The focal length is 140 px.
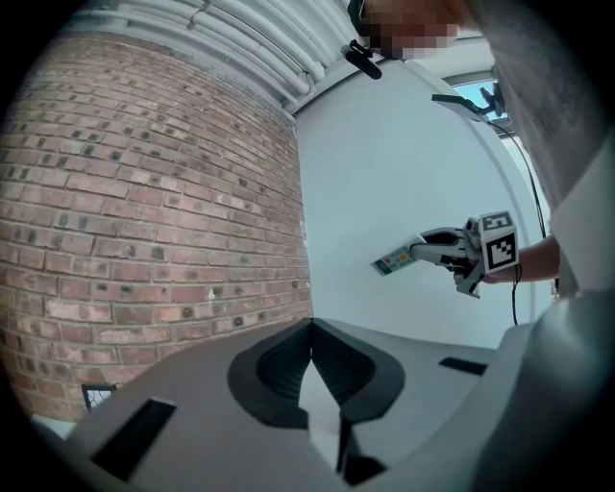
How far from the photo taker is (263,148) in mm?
756

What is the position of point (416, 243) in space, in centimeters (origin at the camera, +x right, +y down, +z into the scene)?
(21.2, -0.8, 24.3)

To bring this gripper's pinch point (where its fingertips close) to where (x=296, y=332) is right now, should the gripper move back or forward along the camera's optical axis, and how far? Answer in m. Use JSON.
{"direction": "back", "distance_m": 0.019}

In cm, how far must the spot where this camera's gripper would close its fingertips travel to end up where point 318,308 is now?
74.4

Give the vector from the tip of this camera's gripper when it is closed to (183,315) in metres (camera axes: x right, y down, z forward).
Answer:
(-0.389, 0.156, 0.231)

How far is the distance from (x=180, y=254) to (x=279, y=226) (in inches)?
18.31

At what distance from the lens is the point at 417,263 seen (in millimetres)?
517

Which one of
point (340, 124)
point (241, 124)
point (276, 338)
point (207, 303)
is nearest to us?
point (276, 338)

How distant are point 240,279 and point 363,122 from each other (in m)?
1.129

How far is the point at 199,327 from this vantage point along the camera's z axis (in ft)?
1.211

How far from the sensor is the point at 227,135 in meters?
0.569

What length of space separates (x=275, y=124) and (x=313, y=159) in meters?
0.428

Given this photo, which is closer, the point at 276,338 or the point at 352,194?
the point at 276,338

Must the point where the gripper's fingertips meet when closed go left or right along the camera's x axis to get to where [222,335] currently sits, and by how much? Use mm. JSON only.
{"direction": "left", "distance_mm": 302}

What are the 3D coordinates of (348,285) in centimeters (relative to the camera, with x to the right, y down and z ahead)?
(20.7, 19.4, 70.3)

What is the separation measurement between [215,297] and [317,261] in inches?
21.70

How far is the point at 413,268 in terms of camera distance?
1.722ft

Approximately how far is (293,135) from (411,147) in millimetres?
951

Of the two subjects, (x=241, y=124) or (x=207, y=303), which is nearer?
(x=207, y=303)

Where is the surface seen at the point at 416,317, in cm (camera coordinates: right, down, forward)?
(45.4, 29.2, 48.6)

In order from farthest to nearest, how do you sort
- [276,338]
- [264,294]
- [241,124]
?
[241,124]
[264,294]
[276,338]

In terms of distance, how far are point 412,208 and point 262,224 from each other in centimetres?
68.5

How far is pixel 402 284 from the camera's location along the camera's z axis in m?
0.547

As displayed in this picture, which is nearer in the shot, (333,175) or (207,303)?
(207,303)

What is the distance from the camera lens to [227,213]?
0.530m

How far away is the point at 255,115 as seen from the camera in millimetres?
744

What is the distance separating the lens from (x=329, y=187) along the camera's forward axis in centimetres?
83.8
